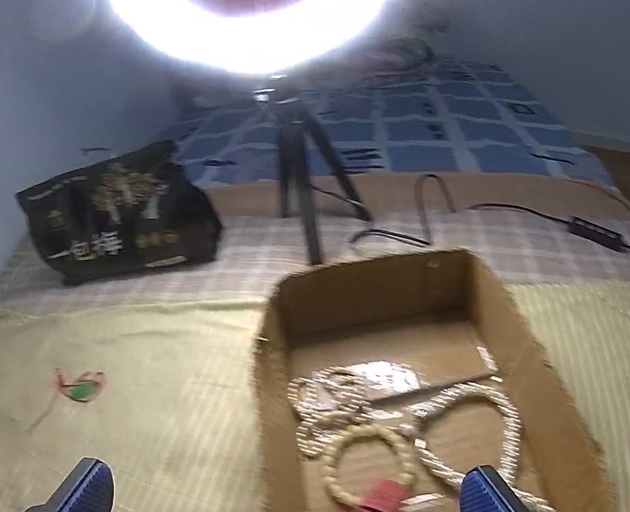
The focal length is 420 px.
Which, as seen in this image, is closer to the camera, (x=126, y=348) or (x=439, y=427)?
(x=439, y=427)

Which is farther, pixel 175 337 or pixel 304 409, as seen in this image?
pixel 175 337

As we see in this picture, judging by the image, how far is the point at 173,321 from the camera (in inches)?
15.61

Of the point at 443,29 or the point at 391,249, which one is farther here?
the point at 443,29

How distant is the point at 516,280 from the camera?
382 mm

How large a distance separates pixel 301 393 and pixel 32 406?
0.276 meters

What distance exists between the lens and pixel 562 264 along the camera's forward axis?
15.41 inches

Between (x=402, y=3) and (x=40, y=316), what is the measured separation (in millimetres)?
1037

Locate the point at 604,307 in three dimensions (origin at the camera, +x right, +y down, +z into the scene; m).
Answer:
(0.273, 0.033, 0.326)

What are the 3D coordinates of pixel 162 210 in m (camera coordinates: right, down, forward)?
(-0.166, -0.055, 0.444)

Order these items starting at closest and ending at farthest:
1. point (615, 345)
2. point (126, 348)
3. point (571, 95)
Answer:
point (615, 345) → point (126, 348) → point (571, 95)

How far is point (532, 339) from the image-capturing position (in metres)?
0.242

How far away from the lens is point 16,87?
1.972 feet

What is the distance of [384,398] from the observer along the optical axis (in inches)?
11.27

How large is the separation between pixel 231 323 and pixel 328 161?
20.8 cm

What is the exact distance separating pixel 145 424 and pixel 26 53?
76.2 cm

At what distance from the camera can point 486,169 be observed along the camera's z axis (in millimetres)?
612

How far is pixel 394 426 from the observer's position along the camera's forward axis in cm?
26.8

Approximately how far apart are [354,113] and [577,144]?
0.485 meters

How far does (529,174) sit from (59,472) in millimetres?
705

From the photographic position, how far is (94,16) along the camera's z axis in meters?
0.795

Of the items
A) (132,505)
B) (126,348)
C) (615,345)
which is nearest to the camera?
(132,505)

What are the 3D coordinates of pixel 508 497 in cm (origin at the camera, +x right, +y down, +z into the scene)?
(4.9, 5.5, 8.2)
